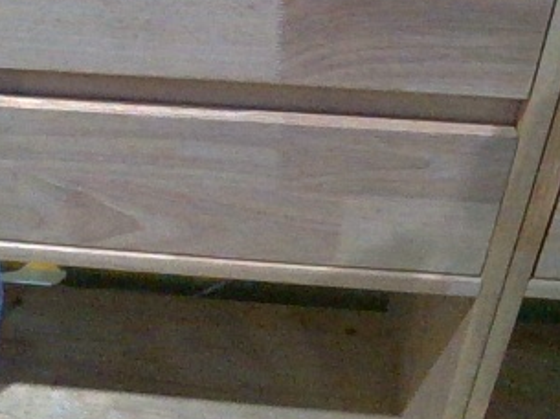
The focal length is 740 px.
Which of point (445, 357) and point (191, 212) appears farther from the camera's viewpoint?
point (445, 357)

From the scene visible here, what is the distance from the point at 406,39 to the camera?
0.45 metres

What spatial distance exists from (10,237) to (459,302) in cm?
37.2

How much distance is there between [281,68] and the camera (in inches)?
18.51

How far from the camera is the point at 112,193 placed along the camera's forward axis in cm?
53.8

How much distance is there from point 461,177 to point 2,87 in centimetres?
32.7

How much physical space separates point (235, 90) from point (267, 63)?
3.4cm

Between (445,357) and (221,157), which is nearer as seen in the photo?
(221,157)

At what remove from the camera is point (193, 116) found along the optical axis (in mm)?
493

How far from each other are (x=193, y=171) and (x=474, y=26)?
8.38 inches

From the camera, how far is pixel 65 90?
0.50 metres

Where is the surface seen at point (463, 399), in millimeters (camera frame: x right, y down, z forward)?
(157, 162, 668)

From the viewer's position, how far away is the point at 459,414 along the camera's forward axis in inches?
26.79

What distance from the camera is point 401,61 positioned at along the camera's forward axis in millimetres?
465

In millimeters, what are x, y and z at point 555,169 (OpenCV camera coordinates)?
(187, -28, 516)

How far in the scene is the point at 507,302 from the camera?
23.35 inches

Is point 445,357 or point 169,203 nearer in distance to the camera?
point 169,203

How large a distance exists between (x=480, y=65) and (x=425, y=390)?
0.40 m

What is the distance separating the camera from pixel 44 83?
49.3cm

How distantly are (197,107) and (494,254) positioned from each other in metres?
0.25

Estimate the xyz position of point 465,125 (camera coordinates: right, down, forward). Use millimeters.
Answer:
(124, -57, 501)
